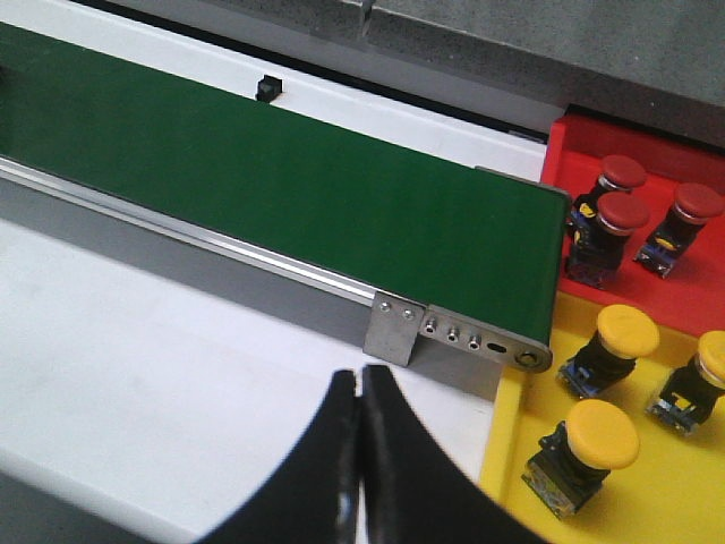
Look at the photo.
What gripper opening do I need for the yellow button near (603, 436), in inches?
1.4
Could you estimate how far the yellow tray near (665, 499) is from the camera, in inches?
13.7
